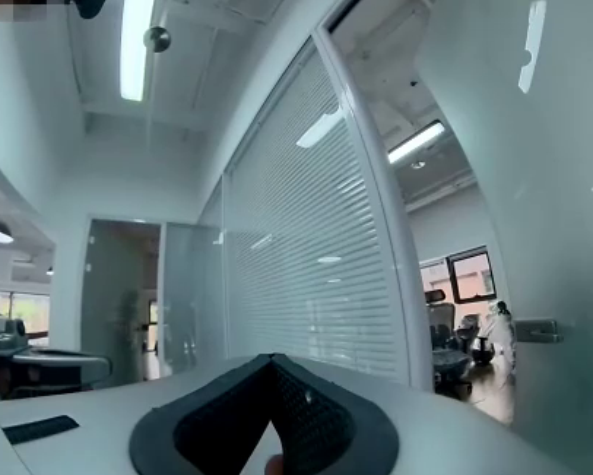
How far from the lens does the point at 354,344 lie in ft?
1.84

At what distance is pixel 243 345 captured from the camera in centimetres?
111.4

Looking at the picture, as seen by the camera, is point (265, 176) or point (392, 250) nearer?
point (392, 250)

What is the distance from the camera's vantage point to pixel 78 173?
1.88m

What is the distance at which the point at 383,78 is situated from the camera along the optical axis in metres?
2.42

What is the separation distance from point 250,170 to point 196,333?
168.7 centimetres

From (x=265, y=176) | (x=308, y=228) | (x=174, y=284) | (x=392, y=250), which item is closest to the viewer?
(x=392, y=250)

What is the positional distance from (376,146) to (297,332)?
25.97 inches

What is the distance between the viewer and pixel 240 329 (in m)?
1.15

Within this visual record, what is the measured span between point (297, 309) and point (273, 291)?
17.7 centimetres

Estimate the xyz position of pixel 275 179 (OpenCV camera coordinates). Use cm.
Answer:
(-9.6, -27.7, 102.5)

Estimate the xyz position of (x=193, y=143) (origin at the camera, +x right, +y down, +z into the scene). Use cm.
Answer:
(-153.7, -145.8, 301.2)

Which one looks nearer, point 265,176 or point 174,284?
point 265,176

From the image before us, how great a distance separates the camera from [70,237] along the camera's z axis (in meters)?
1.63

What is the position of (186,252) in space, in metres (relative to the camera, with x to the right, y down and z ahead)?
(-1.218, 0.157, 2.247)

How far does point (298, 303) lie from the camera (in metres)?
0.78

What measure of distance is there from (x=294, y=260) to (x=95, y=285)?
7.317 feet

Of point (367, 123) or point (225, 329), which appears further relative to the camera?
point (225, 329)

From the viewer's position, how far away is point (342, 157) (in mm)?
679

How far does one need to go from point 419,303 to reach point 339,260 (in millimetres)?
259

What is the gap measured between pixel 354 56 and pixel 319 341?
2895 millimetres

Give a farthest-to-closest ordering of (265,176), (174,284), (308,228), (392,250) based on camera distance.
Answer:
(174,284)
(265,176)
(308,228)
(392,250)

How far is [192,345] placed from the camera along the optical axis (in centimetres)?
187.1
